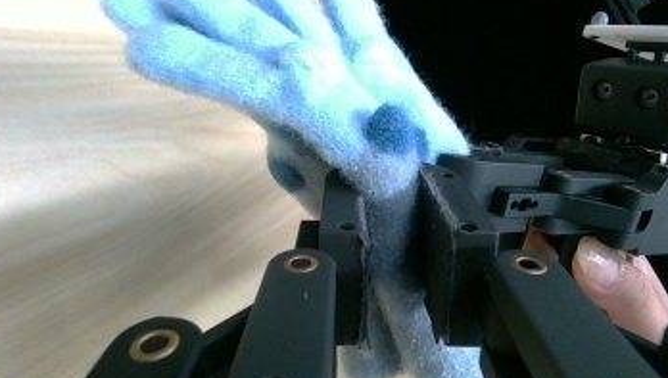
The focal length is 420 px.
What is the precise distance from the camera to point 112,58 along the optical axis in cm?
20.8

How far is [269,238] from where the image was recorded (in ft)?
0.79

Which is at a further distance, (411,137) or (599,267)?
(599,267)

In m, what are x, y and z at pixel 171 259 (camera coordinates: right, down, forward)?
(-0.071, 0.031, 0.188)

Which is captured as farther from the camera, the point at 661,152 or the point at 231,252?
the point at 231,252

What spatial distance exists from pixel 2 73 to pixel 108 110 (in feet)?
0.13

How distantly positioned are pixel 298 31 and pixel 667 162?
0.545 feet

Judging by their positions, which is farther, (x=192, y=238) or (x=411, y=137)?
(x=192, y=238)

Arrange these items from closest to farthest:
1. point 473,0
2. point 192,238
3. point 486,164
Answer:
1. point 486,164
2. point 192,238
3. point 473,0

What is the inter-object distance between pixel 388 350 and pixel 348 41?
0.08 m

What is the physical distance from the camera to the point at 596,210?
133 millimetres

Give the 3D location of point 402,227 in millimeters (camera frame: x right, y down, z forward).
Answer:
(16, 9, 98)

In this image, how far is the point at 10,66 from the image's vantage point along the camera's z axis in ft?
0.56

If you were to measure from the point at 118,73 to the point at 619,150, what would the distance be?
239 millimetres

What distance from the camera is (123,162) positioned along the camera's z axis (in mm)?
190

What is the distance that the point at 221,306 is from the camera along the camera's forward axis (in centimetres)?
19.8

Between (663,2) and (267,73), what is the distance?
1.23 metres

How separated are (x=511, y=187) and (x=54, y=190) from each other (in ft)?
0.55

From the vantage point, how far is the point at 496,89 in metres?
1.04

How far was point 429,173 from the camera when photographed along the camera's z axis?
100 mm

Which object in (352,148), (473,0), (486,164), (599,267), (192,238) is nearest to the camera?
(352,148)

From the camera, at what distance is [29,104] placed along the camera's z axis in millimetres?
169

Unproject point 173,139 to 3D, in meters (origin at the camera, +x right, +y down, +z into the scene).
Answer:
(-0.082, -0.026, 0.217)
